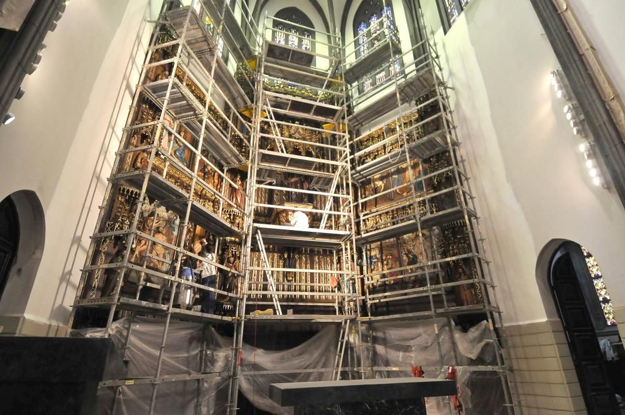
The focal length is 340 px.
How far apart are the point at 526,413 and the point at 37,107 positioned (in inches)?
404

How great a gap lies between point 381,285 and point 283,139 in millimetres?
5305

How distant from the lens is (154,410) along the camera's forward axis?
6586mm

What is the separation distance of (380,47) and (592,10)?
6.22 metres

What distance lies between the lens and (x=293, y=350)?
8617 millimetres

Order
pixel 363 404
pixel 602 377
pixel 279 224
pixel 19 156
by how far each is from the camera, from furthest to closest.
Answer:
pixel 279 224 > pixel 602 377 > pixel 19 156 > pixel 363 404

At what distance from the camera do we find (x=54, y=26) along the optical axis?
430 cm

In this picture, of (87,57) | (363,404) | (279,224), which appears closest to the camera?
(363,404)

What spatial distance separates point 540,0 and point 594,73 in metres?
2.20

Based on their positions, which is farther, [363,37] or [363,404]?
[363,37]

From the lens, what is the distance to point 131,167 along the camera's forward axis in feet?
22.6

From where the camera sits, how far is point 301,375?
8430mm

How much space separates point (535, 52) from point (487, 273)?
518cm

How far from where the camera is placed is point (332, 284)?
33.1 ft

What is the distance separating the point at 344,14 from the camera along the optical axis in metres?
15.2

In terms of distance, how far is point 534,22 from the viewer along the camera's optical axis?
7.66 meters

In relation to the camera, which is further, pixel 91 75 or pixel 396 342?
pixel 396 342

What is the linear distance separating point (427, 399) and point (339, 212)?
201 inches

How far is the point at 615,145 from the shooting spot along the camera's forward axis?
585 centimetres

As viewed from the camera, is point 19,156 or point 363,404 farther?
point 19,156

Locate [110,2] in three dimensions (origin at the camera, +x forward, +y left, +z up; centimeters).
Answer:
(655, 389, 396)

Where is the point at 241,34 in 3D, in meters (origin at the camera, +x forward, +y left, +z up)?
(11.77, 2.46, 6.02)

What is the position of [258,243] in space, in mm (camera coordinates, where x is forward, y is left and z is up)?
(9531, 1521, -1011)
